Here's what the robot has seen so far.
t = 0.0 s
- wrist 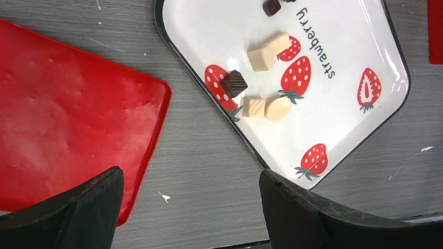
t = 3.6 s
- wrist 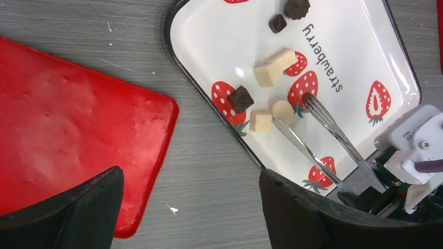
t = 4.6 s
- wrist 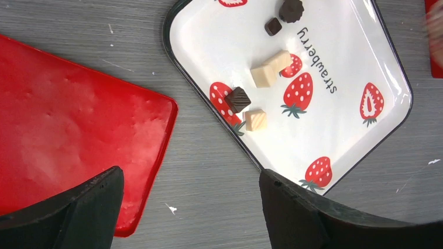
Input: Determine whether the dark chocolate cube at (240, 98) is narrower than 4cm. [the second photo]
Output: yes
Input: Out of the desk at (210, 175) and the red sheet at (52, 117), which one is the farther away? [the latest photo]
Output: the desk
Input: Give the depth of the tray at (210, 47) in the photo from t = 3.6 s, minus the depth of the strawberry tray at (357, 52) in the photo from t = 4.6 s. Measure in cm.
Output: -6.4cm
